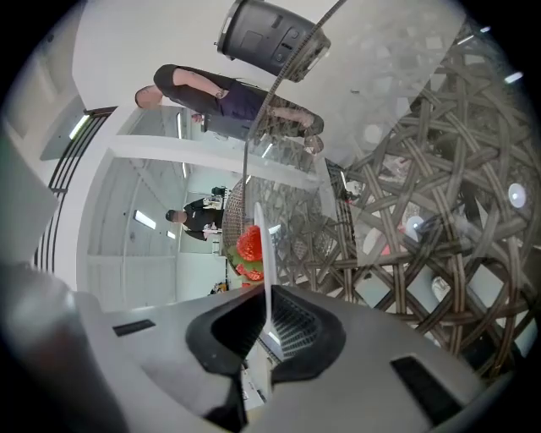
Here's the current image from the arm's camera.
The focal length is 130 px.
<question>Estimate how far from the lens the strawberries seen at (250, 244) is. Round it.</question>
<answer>~14 centimetres</answer>
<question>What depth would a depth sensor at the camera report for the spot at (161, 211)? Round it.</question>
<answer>~319 centimetres</answer>
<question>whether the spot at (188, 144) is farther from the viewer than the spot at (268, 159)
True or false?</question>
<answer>True</answer>
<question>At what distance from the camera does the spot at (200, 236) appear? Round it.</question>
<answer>~167 centimetres</answer>
